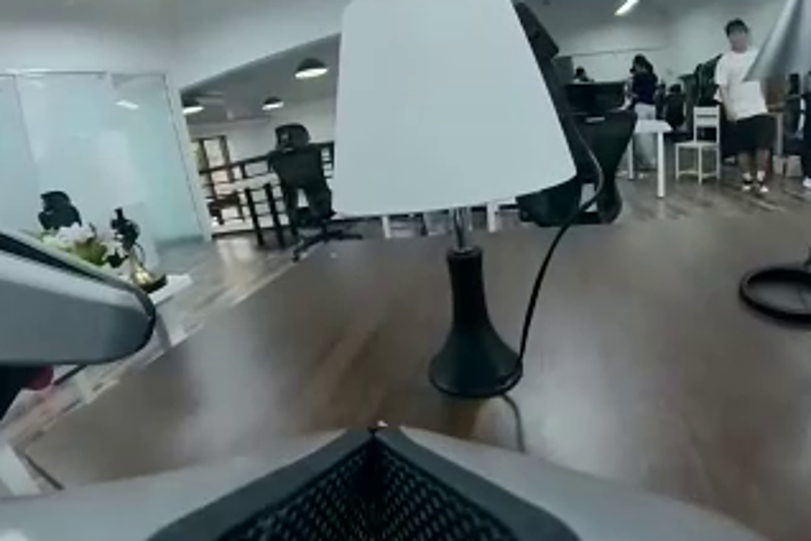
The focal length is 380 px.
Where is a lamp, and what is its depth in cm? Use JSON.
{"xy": [447, 118], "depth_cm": 24.7}
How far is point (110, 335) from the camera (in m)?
0.106
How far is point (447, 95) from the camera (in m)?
0.246
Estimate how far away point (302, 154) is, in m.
2.985
